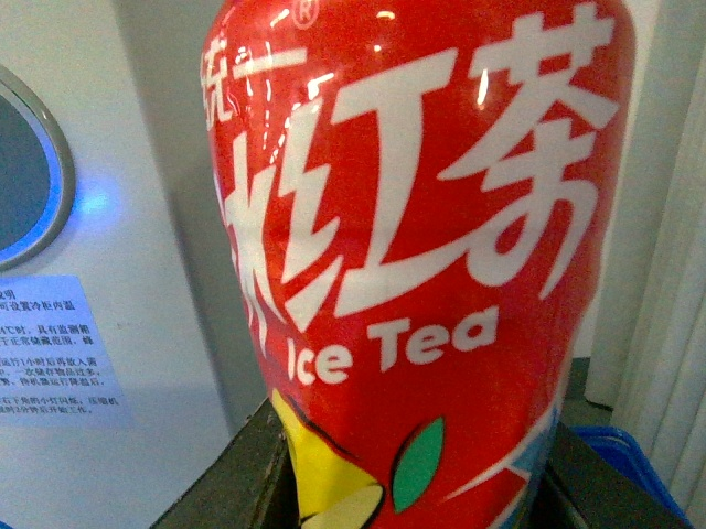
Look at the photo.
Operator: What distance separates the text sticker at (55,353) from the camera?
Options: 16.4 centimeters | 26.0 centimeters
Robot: 16.4 centimeters
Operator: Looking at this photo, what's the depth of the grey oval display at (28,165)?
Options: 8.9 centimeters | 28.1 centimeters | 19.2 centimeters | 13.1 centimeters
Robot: 13.1 centimeters
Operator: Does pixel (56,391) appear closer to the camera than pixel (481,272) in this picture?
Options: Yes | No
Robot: No
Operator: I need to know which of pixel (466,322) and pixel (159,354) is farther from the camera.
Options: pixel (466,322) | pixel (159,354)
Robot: pixel (159,354)
